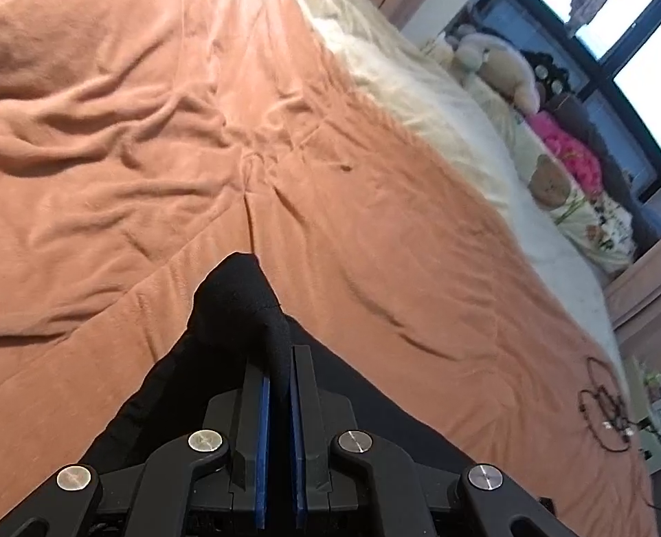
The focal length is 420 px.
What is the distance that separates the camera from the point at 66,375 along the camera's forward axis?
0.200m

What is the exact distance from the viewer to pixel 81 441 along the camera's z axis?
18.5 centimetres

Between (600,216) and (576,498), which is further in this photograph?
(600,216)

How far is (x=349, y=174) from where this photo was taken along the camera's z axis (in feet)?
1.836

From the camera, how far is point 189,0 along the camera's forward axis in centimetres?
39.6

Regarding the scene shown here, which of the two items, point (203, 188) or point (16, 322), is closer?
point (16, 322)

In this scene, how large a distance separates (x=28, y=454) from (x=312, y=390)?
0.173 meters

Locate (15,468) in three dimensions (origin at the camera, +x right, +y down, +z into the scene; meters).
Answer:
(-0.152, 0.105, 0.150)

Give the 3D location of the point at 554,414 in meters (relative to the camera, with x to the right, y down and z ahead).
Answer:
(0.339, 0.217, 0.540)

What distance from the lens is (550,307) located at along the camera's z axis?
2.564 ft

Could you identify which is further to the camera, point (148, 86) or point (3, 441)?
point (148, 86)

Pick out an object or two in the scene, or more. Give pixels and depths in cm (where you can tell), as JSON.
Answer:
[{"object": "pants", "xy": [237, 307], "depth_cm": 11.7}, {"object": "cream sheet", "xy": [436, 100]}, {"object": "window", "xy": [635, 31]}]

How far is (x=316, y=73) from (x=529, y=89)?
1.012m

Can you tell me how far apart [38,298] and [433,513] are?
241 millimetres

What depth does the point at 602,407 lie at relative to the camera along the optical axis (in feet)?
2.281

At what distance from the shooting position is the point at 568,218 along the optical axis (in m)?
1.398

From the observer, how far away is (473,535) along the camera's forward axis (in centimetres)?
5.8

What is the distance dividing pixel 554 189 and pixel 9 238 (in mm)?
1568
